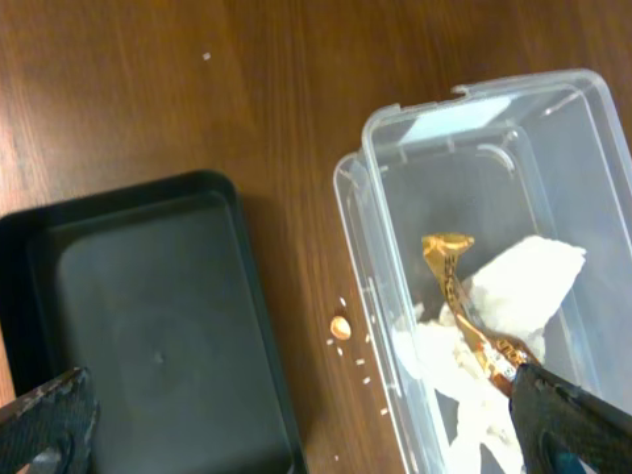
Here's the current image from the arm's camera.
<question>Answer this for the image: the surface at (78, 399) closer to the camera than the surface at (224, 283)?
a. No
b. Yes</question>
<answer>b</answer>
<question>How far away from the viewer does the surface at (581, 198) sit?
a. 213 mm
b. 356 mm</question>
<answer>b</answer>
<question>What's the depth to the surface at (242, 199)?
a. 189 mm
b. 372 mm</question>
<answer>b</answer>
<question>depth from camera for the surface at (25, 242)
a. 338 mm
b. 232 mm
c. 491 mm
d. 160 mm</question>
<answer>a</answer>
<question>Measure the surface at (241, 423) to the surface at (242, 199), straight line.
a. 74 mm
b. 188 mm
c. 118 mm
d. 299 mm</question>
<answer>b</answer>
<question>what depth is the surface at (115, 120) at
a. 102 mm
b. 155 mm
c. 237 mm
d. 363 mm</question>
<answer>d</answer>
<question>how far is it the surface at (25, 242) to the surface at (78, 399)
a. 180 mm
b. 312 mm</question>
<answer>b</answer>
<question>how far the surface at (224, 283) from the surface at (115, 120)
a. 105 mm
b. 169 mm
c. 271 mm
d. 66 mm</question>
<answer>b</answer>
